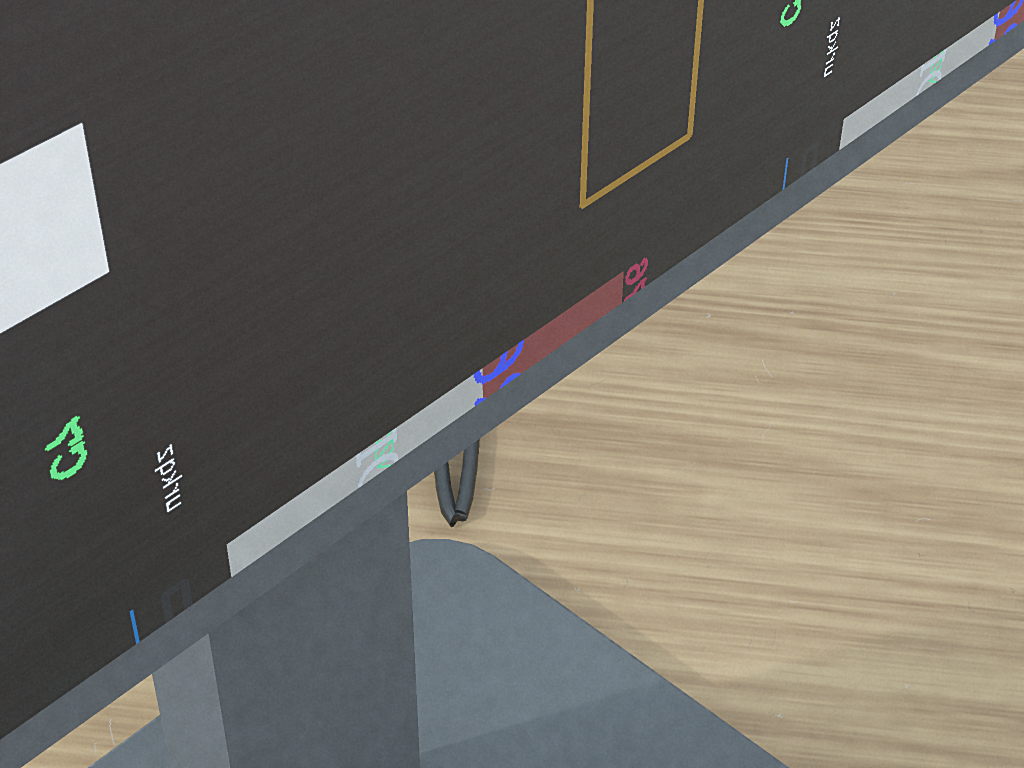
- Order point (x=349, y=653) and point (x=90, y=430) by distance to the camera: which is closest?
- point (x=90, y=430)
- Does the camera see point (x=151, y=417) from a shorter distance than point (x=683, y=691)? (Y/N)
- Y
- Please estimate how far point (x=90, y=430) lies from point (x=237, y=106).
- 58 millimetres
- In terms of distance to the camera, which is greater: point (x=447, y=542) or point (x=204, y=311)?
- point (x=447, y=542)
